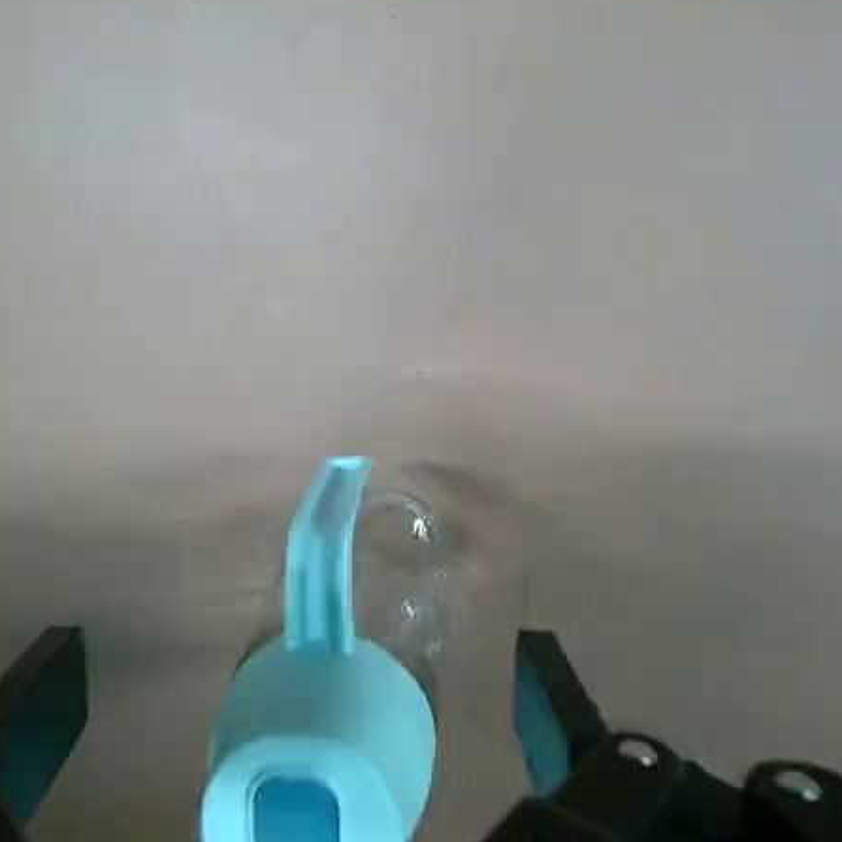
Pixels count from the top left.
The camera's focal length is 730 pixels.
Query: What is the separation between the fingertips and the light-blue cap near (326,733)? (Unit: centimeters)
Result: Roughly 4.7 cm.
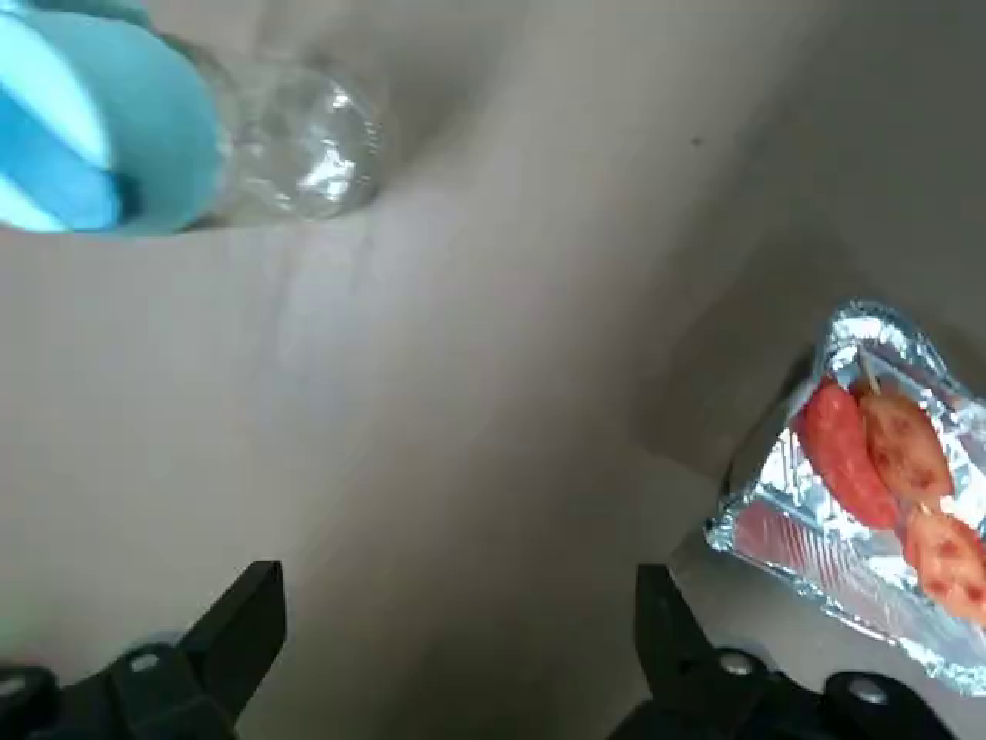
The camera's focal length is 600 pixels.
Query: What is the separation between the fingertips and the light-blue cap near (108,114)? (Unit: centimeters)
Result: Roughly 15.5 cm.
